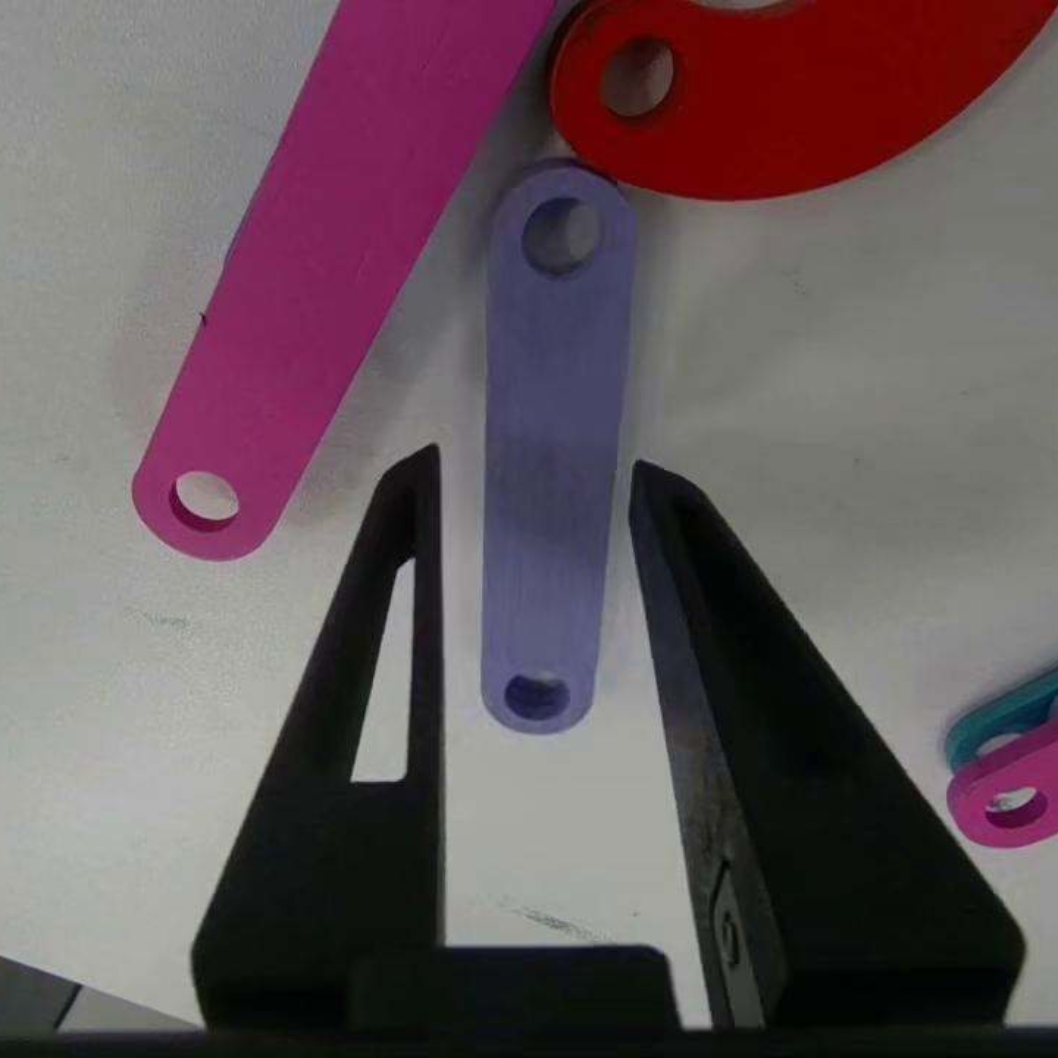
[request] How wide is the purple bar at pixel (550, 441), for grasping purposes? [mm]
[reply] Around 18 mm.
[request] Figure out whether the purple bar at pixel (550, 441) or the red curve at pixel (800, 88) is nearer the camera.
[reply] The red curve.
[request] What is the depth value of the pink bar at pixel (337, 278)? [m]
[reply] Around 0.113 m.
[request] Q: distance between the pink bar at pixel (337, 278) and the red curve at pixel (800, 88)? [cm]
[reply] Around 5.6 cm.
